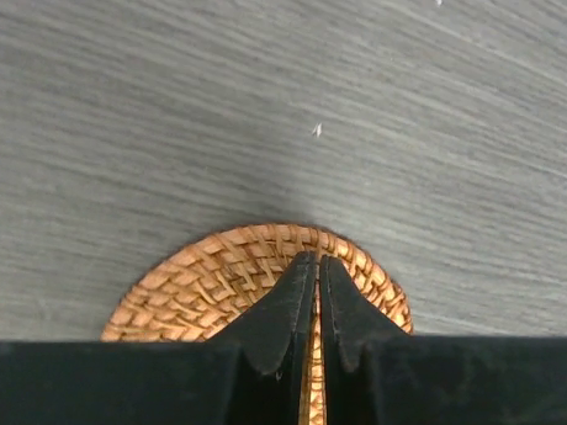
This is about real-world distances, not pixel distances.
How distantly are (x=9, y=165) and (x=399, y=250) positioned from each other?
11.9cm

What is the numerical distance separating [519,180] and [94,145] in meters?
0.14

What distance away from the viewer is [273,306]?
9.9 centimetres

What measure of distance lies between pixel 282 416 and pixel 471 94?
0.12 meters

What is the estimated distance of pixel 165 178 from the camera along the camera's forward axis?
13.9 centimetres

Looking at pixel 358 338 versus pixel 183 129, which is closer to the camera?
pixel 358 338

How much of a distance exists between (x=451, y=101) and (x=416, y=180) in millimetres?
28

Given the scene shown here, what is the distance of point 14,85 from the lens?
0.408 ft

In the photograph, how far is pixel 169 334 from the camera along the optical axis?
5.75 inches

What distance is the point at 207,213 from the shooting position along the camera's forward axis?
14.5 centimetres

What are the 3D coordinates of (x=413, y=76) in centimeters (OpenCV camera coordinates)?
(4.0, -4.2, 14.6)

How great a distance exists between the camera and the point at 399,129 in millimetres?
151

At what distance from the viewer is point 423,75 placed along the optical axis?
0.482 ft

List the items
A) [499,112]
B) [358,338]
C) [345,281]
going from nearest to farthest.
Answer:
[358,338]
[345,281]
[499,112]

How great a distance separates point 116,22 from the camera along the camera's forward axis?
125 mm

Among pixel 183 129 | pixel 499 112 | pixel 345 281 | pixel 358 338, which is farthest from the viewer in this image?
pixel 499 112

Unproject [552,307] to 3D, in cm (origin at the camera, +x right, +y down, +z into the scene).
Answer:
(11.0, 3.9, 18.9)

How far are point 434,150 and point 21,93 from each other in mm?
119

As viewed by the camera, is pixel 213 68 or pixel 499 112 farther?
pixel 499 112

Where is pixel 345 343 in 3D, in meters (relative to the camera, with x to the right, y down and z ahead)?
(0.010, 0.021, 0.078)

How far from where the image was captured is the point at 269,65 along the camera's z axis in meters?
0.14

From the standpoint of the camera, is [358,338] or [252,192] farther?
[252,192]

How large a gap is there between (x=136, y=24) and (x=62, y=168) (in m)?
0.04
